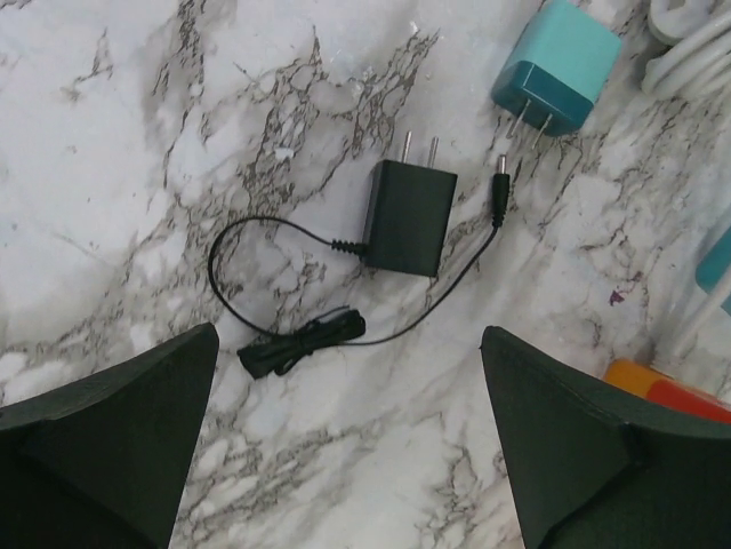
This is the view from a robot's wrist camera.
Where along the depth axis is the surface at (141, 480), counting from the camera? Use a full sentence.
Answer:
In this image, the depth of the surface at (141, 480) is roughly 10.0 cm.
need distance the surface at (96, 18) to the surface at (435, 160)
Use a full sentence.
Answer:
Measured in 3D, the distance from the surface at (96, 18) to the surface at (435, 160) is 16.3 cm.
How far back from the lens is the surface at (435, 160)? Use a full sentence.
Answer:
The depth of the surface at (435, 160) is 22.3 cm.
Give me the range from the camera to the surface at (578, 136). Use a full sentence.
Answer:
As far as I can tell, the surface at (578, 136) is 23.2 cm from the camera.
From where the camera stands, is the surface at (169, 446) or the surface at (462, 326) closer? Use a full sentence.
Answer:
Weighing the surface at (169, 446) against the surface at (462, 326) for camera distance, the nearer is the surface at (169, 446).
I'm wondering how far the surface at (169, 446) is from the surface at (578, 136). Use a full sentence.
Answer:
The surface at (169, 446) lies at a distance from the surface at (578, 136) of about 23.1 cm.
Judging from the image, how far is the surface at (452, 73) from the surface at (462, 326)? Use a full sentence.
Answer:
In the real scene, the surface at (452, 73) and the surface at (462, 326) are separated by 12.8 cm, point to point.
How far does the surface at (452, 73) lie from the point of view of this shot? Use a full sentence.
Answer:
The distance between the lens and the surface at (452, 73) is 21.7 cm.
